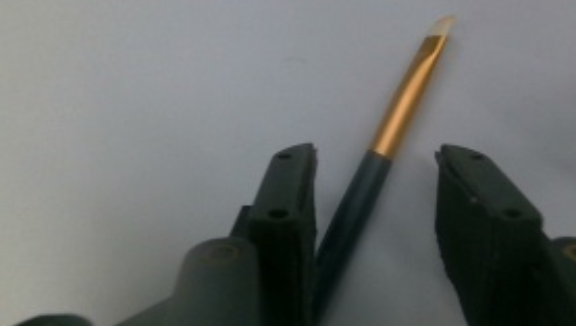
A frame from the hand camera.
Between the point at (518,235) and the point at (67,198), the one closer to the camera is the point at (518,235).
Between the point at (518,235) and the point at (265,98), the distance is 77 mm.
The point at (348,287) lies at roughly 112 mm from the camera.
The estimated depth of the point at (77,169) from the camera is 131 mm.
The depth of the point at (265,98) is 124 mm.
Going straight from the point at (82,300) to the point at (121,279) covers 12 mm.
